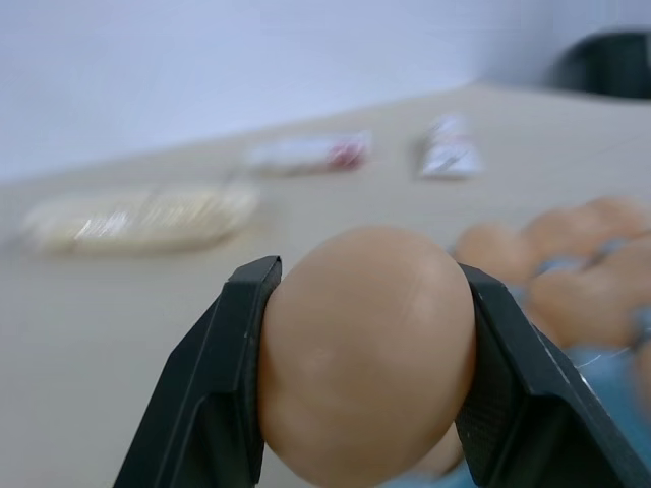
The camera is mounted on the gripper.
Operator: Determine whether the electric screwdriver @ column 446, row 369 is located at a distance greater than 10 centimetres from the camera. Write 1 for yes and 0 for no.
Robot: no electric screwdriver visible
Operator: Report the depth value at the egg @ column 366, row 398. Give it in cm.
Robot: 6.2 centimetres
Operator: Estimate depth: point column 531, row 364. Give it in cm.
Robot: 6.1 centimetres
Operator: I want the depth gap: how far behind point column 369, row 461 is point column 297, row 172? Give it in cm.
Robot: 39.4 centimetres
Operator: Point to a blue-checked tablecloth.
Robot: can't see any blue-checked tablecloth
